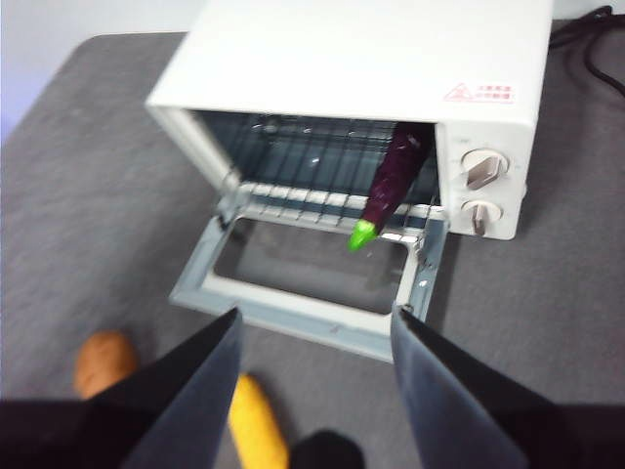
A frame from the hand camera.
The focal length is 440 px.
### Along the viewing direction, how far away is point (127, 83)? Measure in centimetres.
82.2 cm

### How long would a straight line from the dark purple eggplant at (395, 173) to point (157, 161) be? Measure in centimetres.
43.2 cm

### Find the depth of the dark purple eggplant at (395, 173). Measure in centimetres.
42.5 cm

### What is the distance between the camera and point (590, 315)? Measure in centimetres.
42.7 cm

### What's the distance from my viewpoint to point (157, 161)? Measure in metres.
0.698 m

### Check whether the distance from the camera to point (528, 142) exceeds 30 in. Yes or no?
No

